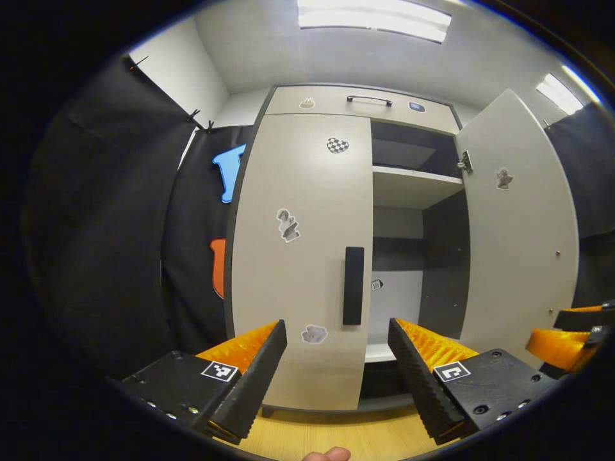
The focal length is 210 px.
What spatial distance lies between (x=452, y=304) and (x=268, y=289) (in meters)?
0.422

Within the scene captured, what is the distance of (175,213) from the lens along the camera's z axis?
812mm

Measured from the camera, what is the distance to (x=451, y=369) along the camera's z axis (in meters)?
0.050

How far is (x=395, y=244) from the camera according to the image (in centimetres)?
58.7

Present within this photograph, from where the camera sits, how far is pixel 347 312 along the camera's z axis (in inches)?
10.95

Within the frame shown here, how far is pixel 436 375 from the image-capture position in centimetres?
5.1

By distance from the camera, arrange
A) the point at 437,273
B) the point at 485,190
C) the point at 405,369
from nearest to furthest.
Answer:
the point at 405,369
the point at 485,190
the point at 437,273

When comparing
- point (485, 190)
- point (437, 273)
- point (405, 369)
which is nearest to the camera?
point (405, 369)

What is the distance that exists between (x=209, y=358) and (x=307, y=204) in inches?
11.53

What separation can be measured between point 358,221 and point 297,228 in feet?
0.332

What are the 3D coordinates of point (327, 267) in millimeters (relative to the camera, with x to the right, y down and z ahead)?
(31, 67, 320)

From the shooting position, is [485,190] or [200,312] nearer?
[485,190]

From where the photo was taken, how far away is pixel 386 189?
0.434 meters

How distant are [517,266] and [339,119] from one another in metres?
0.464

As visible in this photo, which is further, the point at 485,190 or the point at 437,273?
the point at 437,273

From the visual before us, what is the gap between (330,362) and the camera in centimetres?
28.9

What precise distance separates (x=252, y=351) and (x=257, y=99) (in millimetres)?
1942

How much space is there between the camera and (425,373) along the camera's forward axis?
57mm

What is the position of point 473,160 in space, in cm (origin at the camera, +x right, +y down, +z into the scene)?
(33.6, -17.3, 30.0)

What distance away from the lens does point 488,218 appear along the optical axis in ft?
0.875

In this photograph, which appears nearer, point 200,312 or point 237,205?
point 237,205

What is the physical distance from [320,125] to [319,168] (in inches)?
4.79

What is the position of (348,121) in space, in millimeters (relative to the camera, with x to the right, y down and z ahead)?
(77, -262, 372)
